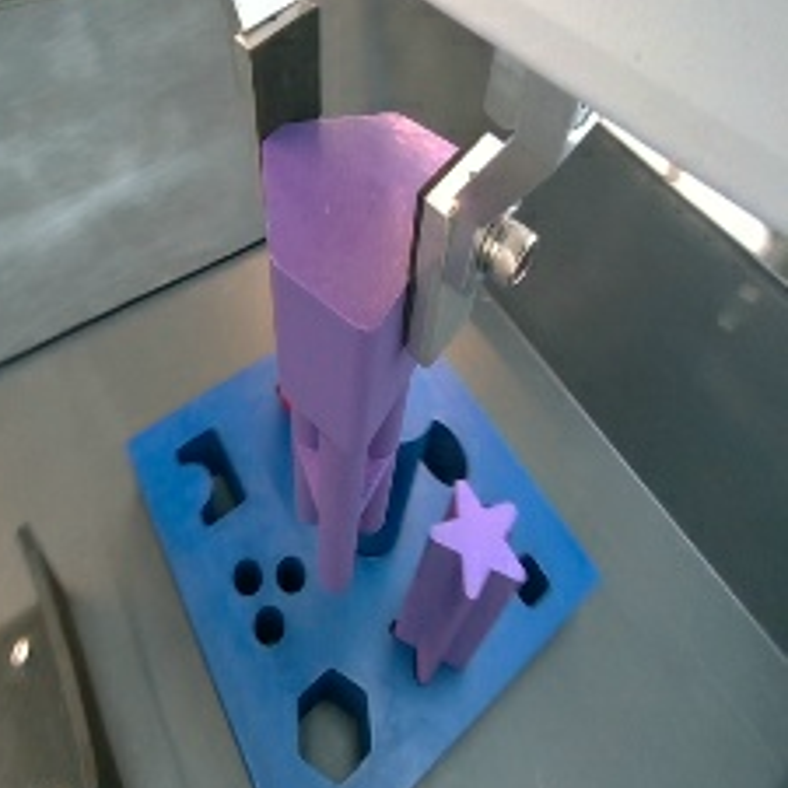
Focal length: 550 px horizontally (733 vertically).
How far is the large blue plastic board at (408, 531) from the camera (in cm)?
34.1
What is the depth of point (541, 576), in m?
0.35
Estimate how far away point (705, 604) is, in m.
0.40
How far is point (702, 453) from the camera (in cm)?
40.4
